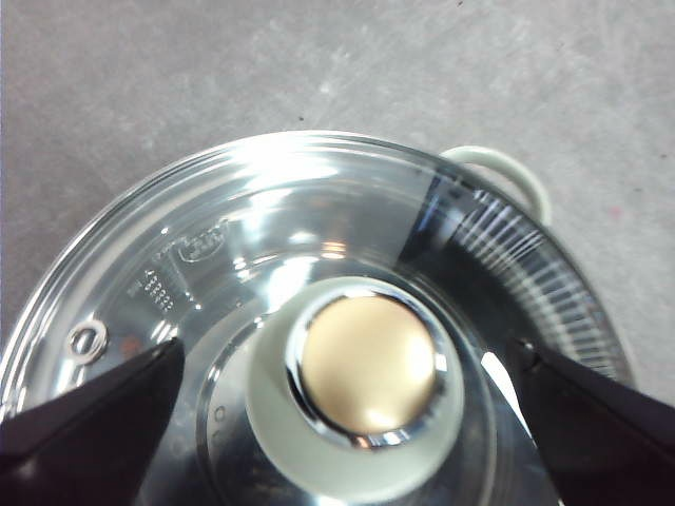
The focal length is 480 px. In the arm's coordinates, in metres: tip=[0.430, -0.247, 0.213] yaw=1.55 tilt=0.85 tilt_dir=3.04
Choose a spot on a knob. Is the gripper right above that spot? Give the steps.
Knob: at (360, 391)
Where the gripper would land: (344, 353)
Error right in the image ≈ 0.004 m
Error up in the image ≈ -0.011 m
Image right, in the arm's axes = (cos(yaw), sin(yaw)) = (cos(1.55), sin(1.55)) = (0.021, 1.000)
Image up, in the arm's axes = (-sin(yaw), cos(yaw)) = (-1.000, 0.021)
Move = error right × image right + error up × image up = 0.004 × (0.021, 1.000) + (-0.011) × (-1.000, 0.021) = (0.011, 0.004) m
Goal = tip + move = (0.430, -0.247) + (0.011, 0.004) = (0.441, -0.243) m
Length of the move = √(0.011² + 0.004²) = 0.012 m
Lined up (within 0.02 m)? 0.012 < 0.02, so yes
